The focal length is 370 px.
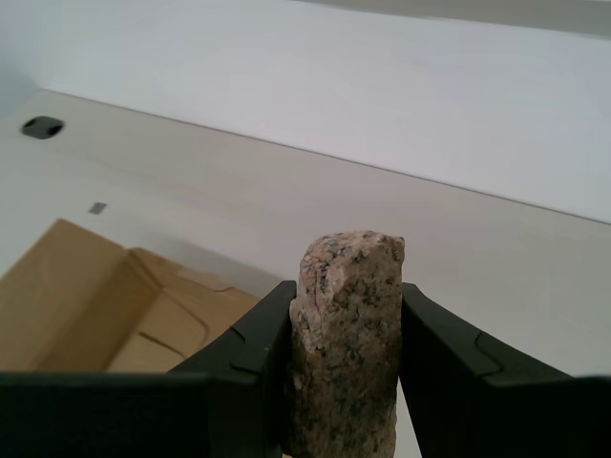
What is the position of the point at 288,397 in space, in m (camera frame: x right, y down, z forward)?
(-0.005, 0.035, 0.078)

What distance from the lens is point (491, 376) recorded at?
5.7 centimetres

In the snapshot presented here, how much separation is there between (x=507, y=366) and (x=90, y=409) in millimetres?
59

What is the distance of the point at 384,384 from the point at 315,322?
0.02 meters

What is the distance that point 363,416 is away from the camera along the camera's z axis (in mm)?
81

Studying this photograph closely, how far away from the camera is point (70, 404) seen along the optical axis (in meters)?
0.04

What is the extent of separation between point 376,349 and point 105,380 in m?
0.06

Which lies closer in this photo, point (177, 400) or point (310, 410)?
point (177, 400)

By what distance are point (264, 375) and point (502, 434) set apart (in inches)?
1.40

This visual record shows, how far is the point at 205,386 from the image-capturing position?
3.6 cm

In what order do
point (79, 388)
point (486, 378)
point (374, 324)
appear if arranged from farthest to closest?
point (374, 324) → point (486, 378) → point (79, 388)

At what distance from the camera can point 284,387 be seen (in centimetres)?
7.8

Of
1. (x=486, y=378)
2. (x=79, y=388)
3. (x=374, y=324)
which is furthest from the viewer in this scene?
(x=374, y=324)

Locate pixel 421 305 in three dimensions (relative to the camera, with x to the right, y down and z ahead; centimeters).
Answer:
(2.6, 1.8, 8.7)

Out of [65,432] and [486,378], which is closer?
[65,432]

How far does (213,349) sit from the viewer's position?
6.5 centimetres

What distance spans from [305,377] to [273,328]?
0.01m

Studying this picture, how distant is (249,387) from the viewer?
0.171 feet

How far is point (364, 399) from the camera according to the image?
0.08 m

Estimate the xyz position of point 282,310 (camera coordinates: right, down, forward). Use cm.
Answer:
(-0.7, 1.8, 8.4)

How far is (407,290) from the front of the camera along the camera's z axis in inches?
3.88

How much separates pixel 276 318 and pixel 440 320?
3.5 centimetres

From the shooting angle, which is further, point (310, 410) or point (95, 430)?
point (310, 410)
